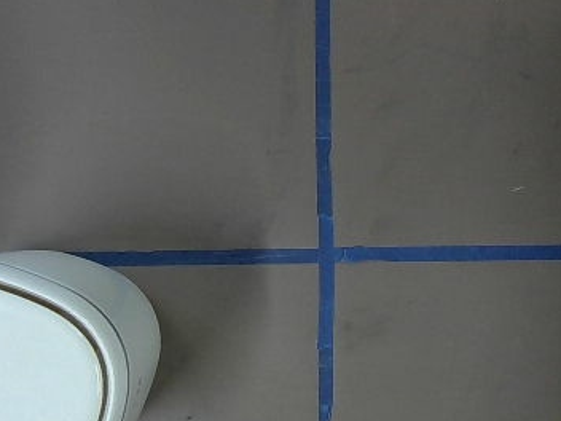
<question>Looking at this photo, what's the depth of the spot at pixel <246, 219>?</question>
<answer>Close to 486 mm.</answer>
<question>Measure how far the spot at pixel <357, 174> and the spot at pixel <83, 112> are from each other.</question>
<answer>182 mm</answer>
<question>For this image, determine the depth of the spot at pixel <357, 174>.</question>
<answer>Roughly 482 mm from the viewpoint.</answer>
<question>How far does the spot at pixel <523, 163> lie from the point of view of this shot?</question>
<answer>Estimated at 478 mm.</answer>
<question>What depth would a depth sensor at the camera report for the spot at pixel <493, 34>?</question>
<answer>475 mm, roughly.</answer>
